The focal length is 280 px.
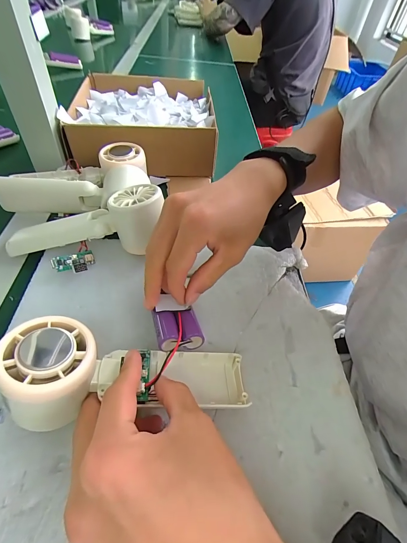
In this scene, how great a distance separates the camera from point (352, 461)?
19.6cm

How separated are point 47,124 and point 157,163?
138mm

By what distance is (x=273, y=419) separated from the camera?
0.688 ft

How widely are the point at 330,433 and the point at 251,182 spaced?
0.649ft

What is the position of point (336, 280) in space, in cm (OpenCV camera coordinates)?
(61.2, 4.2, 130.4)

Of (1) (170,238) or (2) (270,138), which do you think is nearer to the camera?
(1) (170,238)

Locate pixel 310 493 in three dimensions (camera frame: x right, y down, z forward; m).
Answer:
(0.069, 0.144, 0.183)

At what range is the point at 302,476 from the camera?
189 millimetres

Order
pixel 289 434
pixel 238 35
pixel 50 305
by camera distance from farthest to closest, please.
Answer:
pixel 238 35 > pixel 50 305 > pixel 289 434

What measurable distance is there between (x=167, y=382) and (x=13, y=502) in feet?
0.365

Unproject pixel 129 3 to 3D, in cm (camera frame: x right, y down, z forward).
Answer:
(-45.9, -165.9, 175.3)

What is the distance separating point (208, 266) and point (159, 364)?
0.085 m

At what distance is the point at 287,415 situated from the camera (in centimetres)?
21.1

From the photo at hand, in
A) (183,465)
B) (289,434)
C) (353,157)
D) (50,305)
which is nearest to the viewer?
(183,465)

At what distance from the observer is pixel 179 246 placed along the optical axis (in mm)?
197

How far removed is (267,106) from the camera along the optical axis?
1.193m

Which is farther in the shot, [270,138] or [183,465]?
[270,138]

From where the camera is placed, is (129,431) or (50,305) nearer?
(129,431)

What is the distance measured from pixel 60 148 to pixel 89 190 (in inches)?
4.15

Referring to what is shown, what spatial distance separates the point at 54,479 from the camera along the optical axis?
0.178 metres

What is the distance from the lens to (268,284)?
0.295m

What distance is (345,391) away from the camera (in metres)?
0.228

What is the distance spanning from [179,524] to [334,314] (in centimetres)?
39.0
